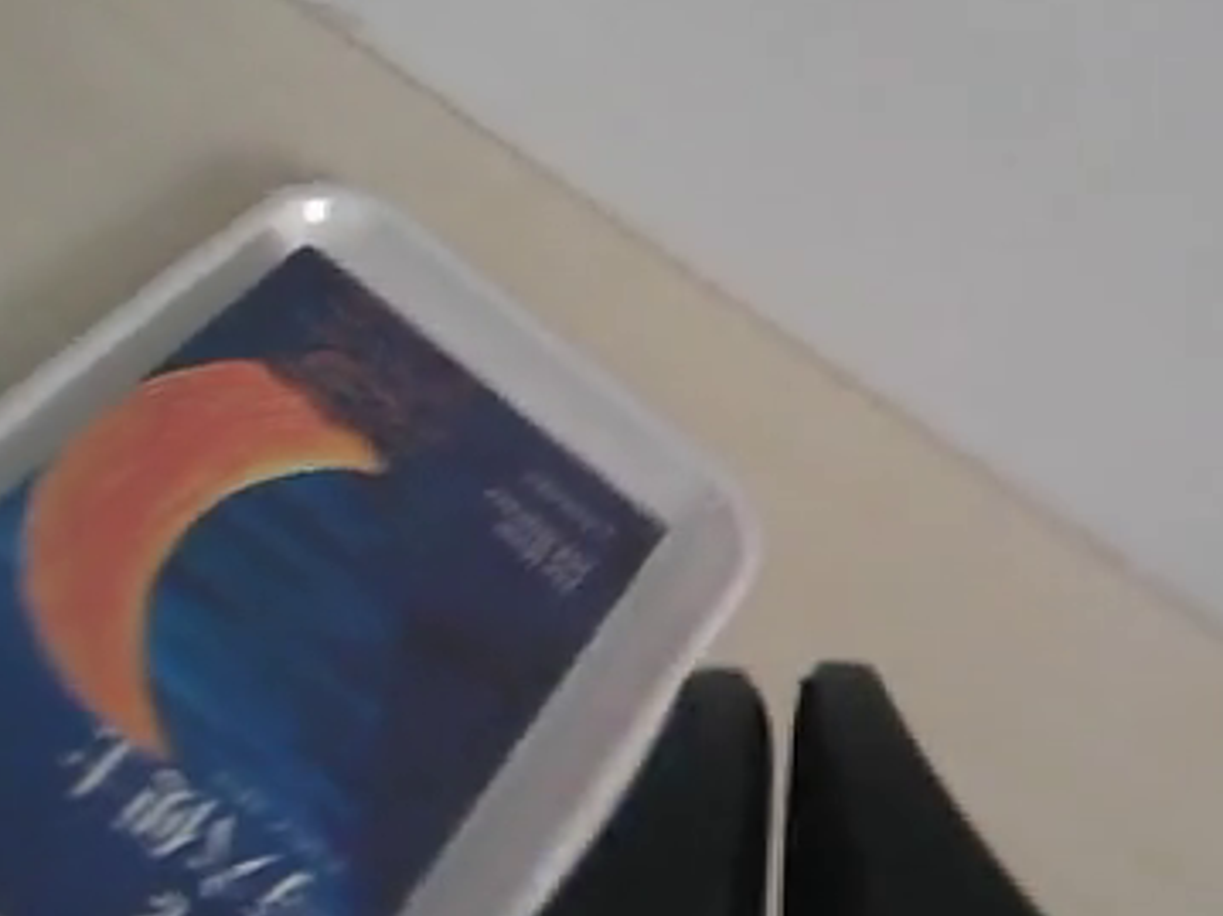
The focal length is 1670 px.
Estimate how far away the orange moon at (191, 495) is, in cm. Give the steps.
Actual size ~ 10.5 cm
Edges: (60, 672), (278, 380)
Size in the image = sqrt((278 - 60)**2 + (672 - 380)**2) = 364 px
Depth = focal length * actual size / size in the image = 1670 * 10.5 / 364 = 48.2 cm
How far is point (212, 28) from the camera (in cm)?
57.9
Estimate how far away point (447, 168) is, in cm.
59.6
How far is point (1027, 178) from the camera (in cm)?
54.0
